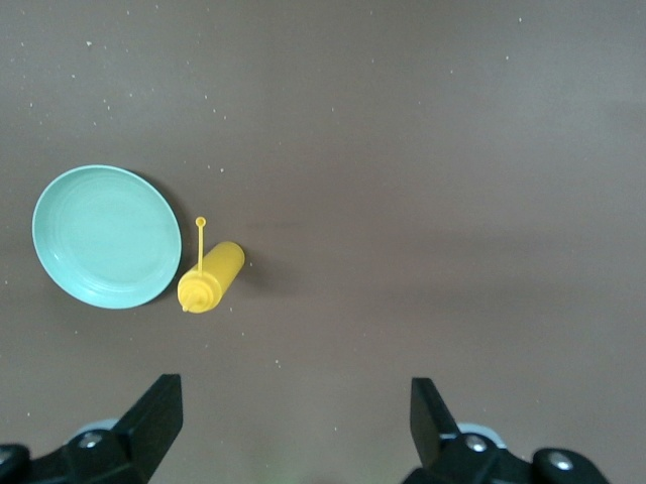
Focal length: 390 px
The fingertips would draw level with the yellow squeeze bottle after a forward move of 0.247 m.
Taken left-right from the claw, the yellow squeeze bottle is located 0.115 m left.
